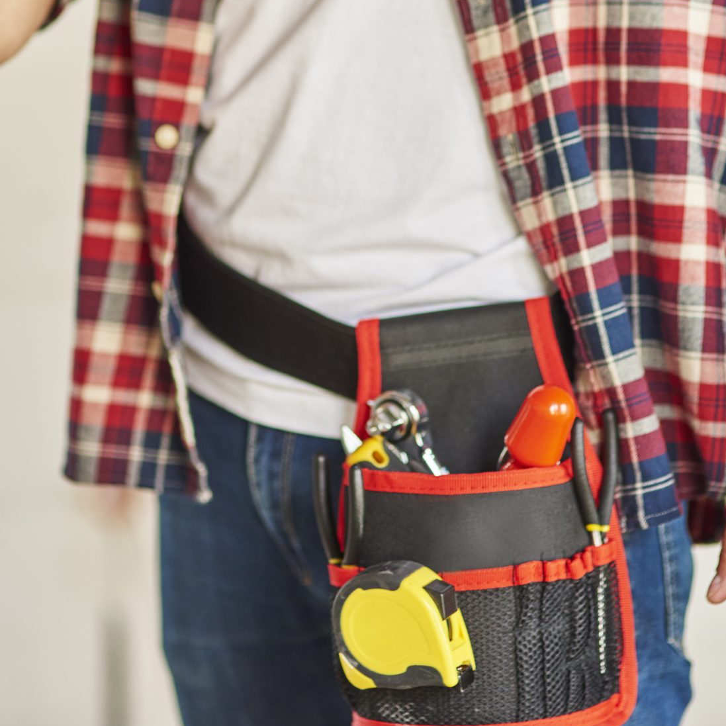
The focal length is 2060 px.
Prompt: what depth is the yellow tape measure at <401, 629> at
Measure in metres.
Response: 1.18 m

Prompt: What is the depth value of the black belt at <326, 335> (metres)?
Response: 1.29 m

Prompt: What's the camera's distance to the pliers at <607, 472> (metres)?
Response: 1.22 m

Prompt: Say the depth of the red trim on tool pouch at <513, 572>. Measure in metres.
Response: 1.20 m

Prompt: For this image, determine the depth of point <401, 176>. Measure in metres.
Response: 1.30 m

Prompt: Quick check: how far is the pliers at <607, 472> from the yellow tape measure at <401, 629> (metres)?
Response: 0.15 m

